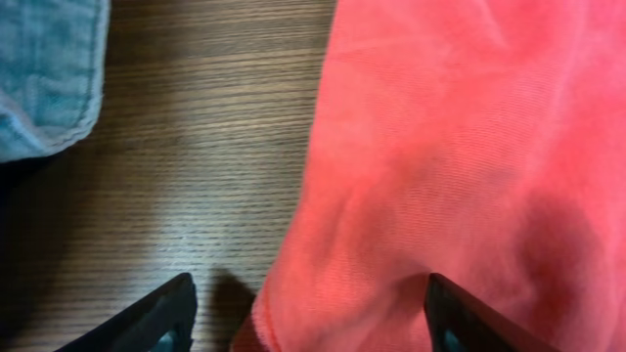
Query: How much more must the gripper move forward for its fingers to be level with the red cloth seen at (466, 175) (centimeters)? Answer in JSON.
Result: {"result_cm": 2.8}
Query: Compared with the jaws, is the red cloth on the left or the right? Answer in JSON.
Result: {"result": "right"}
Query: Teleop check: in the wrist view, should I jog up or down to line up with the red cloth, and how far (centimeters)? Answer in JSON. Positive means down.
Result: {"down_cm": -2.5}
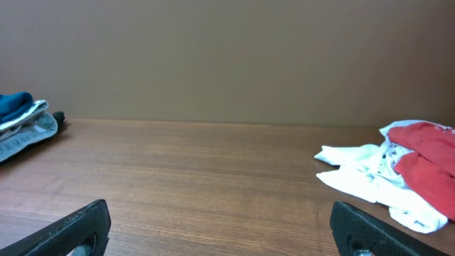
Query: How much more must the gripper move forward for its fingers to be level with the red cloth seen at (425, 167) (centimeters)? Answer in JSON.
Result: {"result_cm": 24.7}
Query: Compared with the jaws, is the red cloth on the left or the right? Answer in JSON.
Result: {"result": "right"}
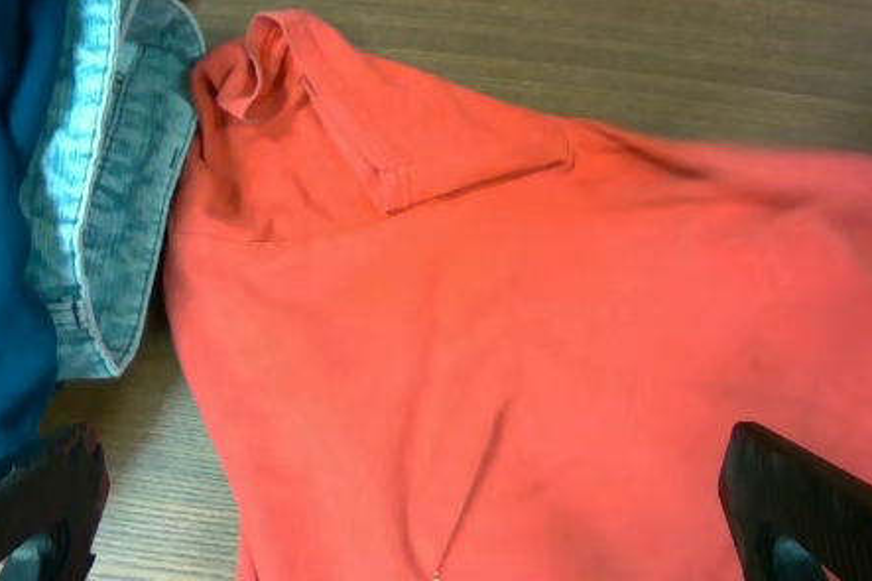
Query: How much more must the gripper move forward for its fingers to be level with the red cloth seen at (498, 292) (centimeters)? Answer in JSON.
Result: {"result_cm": 20.5}
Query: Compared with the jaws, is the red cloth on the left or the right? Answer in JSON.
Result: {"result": "right"}
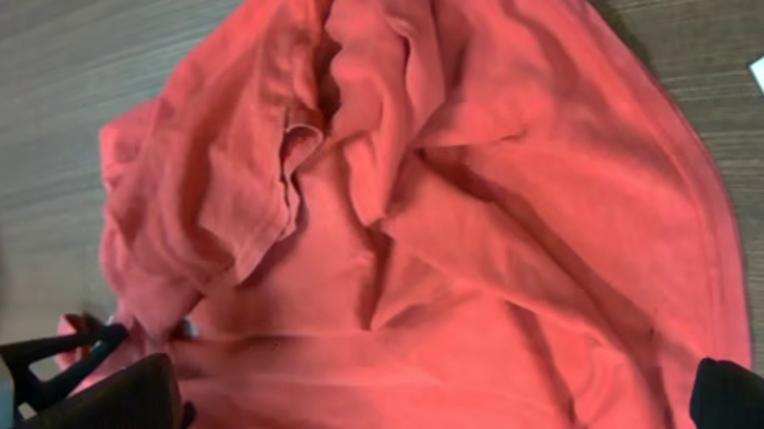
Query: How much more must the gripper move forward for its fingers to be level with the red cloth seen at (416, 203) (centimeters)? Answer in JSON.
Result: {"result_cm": 19.1}
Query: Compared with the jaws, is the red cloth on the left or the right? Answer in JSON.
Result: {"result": "left"}
